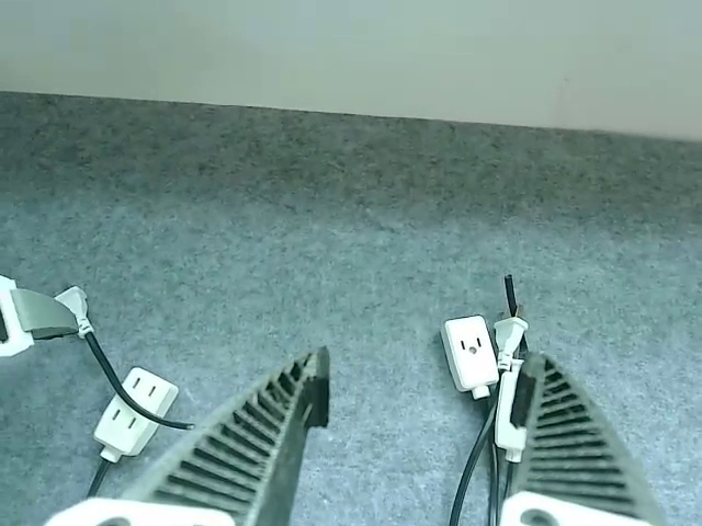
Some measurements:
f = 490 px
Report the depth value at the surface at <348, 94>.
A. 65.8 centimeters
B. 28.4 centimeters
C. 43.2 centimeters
C
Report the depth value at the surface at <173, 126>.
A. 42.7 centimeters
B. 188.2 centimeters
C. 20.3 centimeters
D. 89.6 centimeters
A
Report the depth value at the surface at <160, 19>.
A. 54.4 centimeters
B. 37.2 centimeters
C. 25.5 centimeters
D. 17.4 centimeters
B
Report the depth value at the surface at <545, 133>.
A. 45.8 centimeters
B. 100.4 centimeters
A
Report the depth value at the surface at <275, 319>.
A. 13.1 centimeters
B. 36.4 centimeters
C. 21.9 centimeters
B
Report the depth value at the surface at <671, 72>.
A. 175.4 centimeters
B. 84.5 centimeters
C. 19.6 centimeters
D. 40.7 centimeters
D
